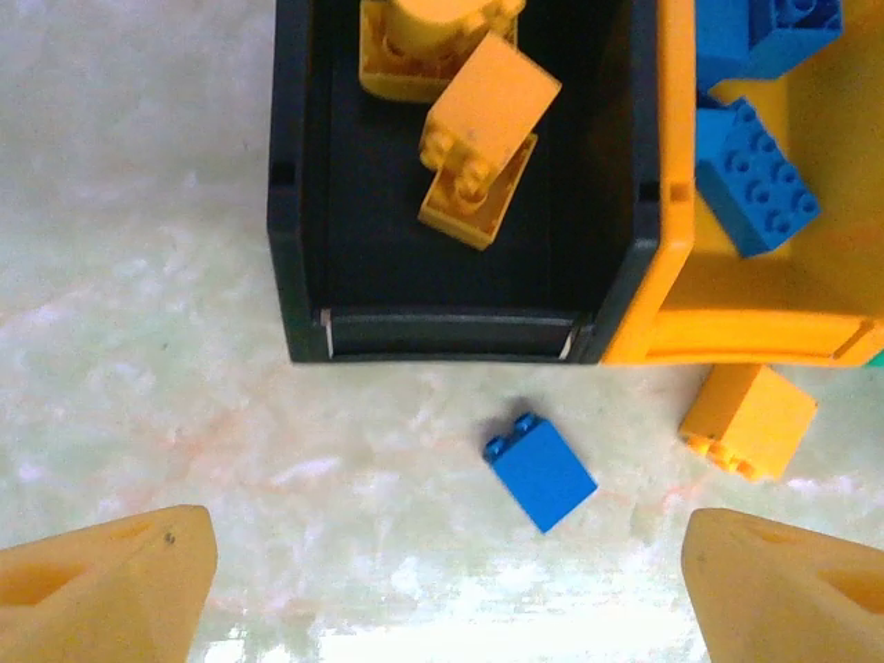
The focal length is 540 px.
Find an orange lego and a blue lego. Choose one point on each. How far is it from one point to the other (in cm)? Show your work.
Orange lego: at (747, 420), depth ≈ 22.5 cm
Blue lego: at (540, 473), depth ≈ 22.8 cm
Gap in the image plane ≈ 8.9 cm
Depth gap = 22.8 - 22.5 = 0.3 cm
Total distance = √(gap in the image plane² + depth gap²) = √(8.9² + 0.3²) = 8.9 cm
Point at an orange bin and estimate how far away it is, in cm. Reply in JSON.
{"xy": [746, 297], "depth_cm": 25.6}
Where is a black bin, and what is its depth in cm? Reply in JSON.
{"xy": [456, 336], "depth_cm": 20.1}
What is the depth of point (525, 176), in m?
0.242
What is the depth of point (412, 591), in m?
0.234
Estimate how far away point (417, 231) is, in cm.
23.5
